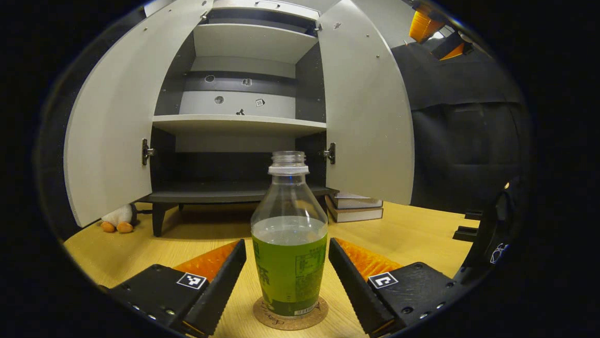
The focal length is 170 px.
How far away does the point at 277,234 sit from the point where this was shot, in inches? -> 4.5 in
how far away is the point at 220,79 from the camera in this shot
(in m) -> 0.535 m
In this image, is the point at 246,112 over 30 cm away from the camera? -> Yes
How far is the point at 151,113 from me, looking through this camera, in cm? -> 23.1 cm
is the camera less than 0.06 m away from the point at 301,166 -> No
